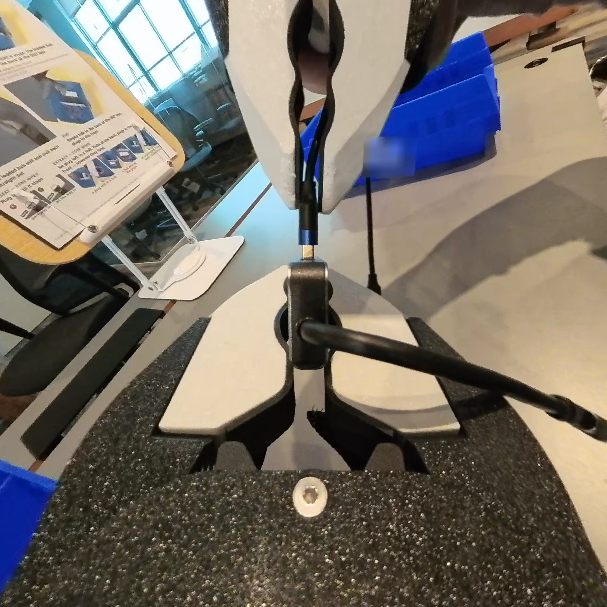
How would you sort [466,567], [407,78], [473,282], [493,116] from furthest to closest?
[493,116]
[473,282]
[407,78]
[466,567]

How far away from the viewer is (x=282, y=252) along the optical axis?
0.482 meters

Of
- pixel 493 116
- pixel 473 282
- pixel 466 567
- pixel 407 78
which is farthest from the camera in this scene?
pixel 493 116

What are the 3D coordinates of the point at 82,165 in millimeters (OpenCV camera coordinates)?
(-336, -212, 451)

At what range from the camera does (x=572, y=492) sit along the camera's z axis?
6.47 inches

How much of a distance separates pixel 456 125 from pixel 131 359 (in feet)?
1.923

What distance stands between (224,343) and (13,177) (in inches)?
20.00

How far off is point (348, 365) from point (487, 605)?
4.7 centimetres

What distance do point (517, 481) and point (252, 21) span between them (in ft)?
0.480

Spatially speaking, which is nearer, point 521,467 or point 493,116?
point 521,467

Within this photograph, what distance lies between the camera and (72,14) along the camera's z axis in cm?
428.5

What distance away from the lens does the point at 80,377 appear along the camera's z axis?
0.511 m

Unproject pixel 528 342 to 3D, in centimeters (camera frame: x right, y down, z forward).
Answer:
(17.3, 2.9, 22.4)

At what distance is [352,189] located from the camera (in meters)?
0.515

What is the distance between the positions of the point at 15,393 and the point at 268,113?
1.666 metres

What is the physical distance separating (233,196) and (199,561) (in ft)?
2.774

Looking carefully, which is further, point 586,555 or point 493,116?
point 493,116

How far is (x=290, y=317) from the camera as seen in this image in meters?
0.075

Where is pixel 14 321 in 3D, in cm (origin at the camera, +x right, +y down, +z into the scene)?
(-283.5, 16.9, 298.5)

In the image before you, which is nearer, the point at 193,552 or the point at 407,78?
the point at 193,552

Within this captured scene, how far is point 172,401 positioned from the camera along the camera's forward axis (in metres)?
0.070

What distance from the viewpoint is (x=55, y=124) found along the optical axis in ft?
1.439

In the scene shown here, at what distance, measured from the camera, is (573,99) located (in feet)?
1.296
